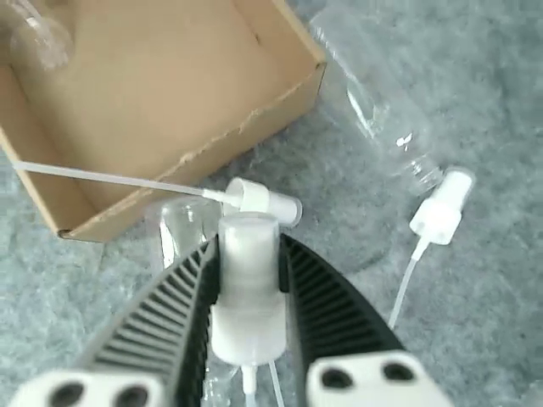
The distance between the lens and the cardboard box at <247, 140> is 21.2 cm.
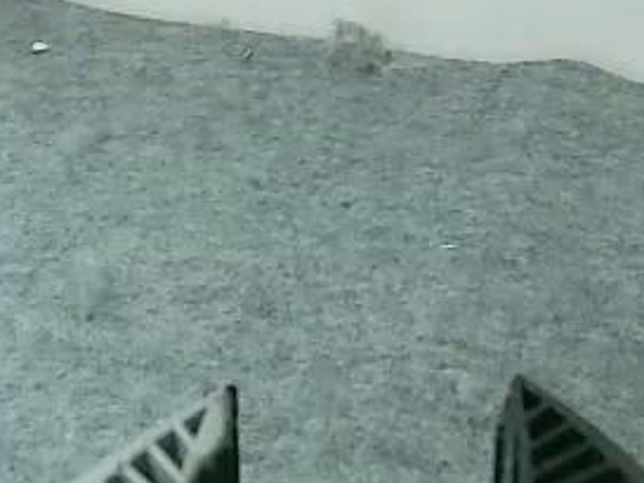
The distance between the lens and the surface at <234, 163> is 42.1 cm.
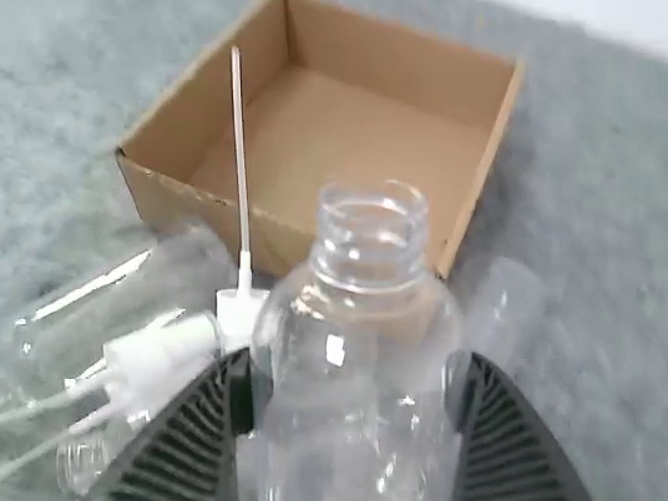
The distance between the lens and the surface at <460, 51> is 31.2 cm.
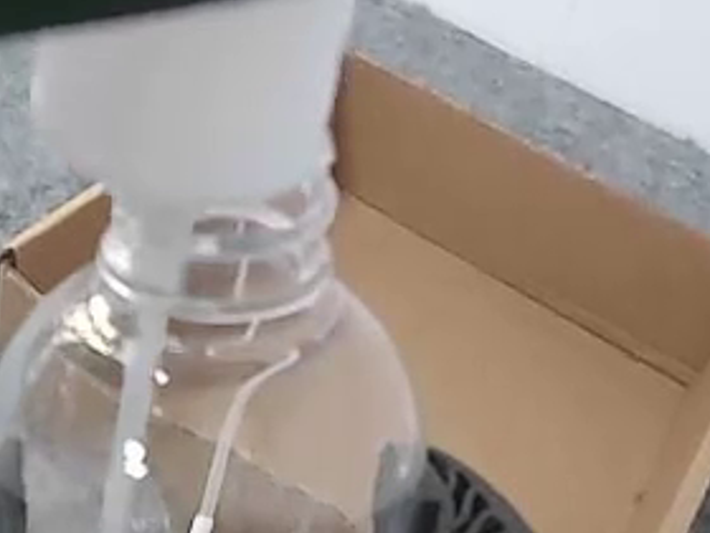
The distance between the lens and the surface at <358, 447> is 11.4 cm.
